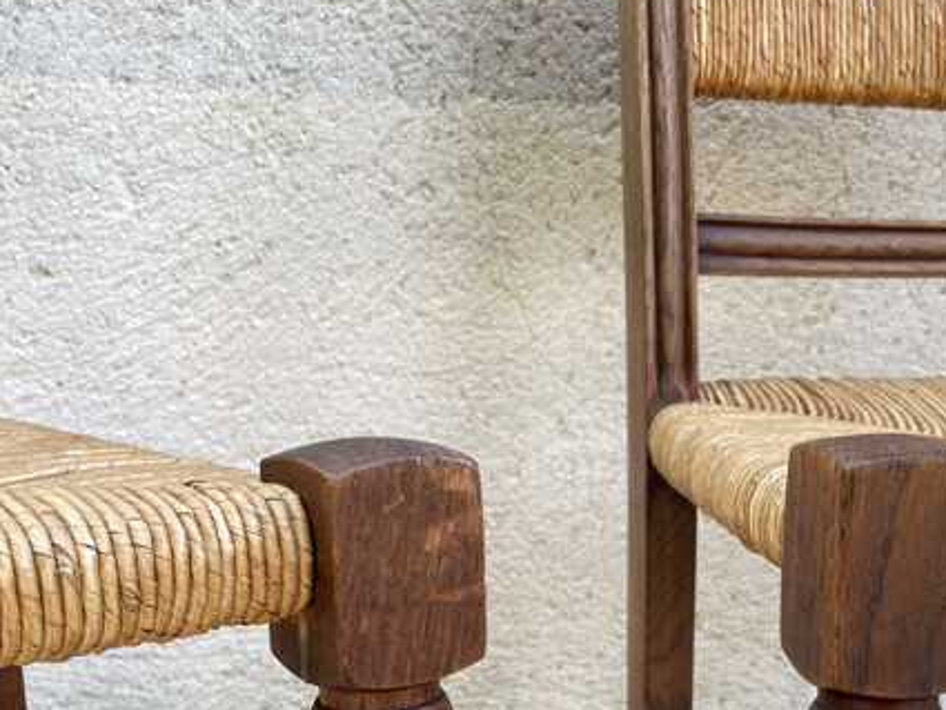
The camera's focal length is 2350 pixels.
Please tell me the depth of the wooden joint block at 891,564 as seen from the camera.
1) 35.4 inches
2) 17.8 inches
1
